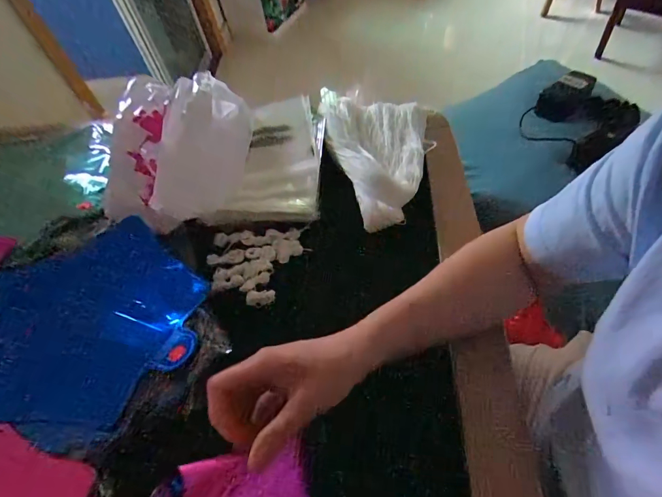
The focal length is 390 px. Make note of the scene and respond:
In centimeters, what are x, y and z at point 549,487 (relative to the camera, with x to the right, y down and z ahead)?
(17.3, 18.8, 29.4)

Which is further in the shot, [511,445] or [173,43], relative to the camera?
[173,43]

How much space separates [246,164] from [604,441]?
491 millimetres

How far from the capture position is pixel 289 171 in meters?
0.533

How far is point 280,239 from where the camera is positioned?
49.2 cm

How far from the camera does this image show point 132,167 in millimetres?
515

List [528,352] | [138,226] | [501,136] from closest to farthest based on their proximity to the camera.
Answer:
[528,352] < [138,226] < [501,136]

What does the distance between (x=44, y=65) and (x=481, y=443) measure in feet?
5.130

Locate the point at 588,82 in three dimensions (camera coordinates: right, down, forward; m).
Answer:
(0.514, -0.333, 0.737)

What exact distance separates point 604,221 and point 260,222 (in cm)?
36.9

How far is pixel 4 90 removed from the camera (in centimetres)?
132.2

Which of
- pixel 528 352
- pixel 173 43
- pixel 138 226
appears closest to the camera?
pixel 528 352

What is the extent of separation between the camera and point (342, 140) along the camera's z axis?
1.808 ft

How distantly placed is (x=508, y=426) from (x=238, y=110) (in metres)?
0.553

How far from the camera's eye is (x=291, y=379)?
30.9 centimetres

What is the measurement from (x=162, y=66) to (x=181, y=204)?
2.082 meters

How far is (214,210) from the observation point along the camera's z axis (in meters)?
0.486

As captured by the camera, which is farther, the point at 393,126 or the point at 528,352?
the point at 393,126

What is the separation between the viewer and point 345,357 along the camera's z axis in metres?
0.330

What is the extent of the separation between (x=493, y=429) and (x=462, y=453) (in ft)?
0.109

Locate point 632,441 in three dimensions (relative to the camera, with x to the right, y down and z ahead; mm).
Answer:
(193, 123, 233)

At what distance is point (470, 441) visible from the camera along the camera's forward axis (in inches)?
12.81

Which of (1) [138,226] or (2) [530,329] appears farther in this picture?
(1) [138,226]
